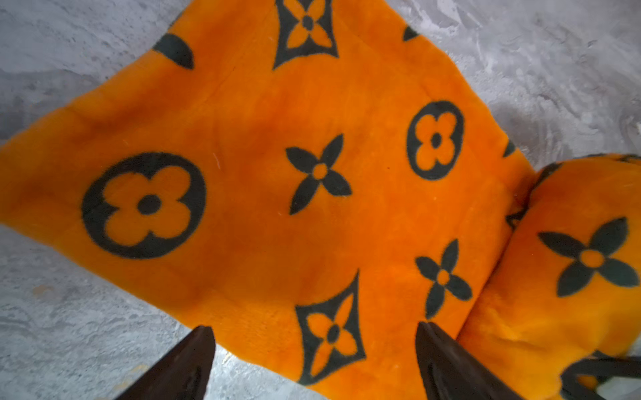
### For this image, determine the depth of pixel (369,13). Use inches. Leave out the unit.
6.7

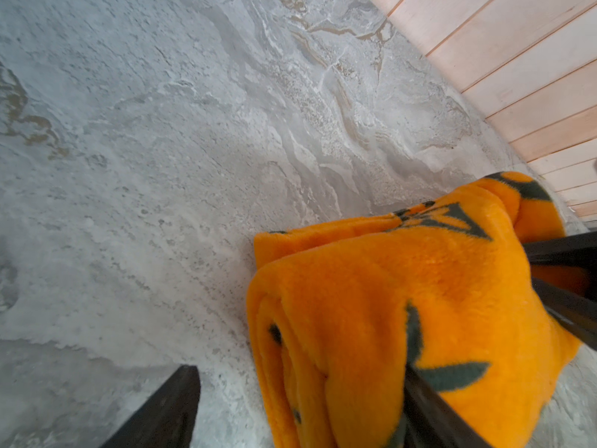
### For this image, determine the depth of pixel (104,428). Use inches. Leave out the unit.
3.8

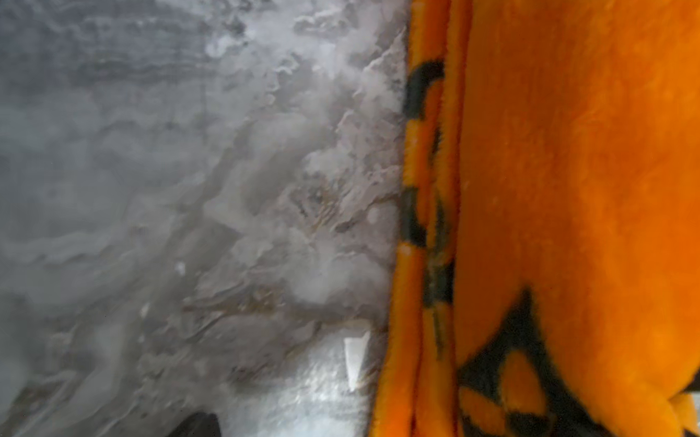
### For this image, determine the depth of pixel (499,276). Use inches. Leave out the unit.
3.4

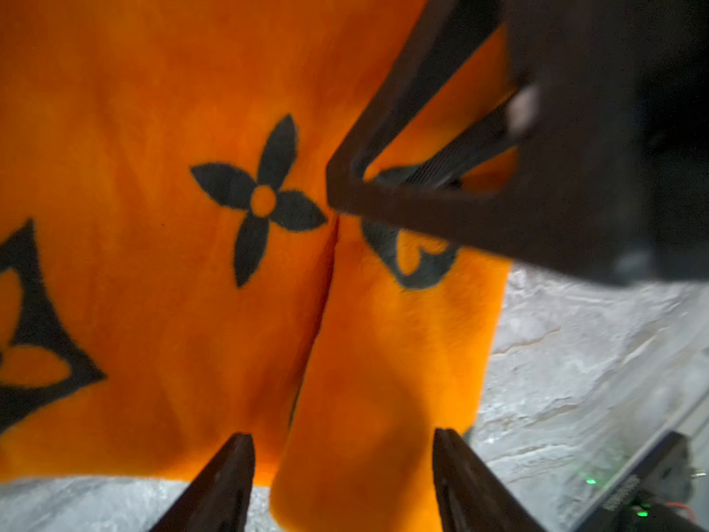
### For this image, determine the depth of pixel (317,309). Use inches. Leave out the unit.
4.7

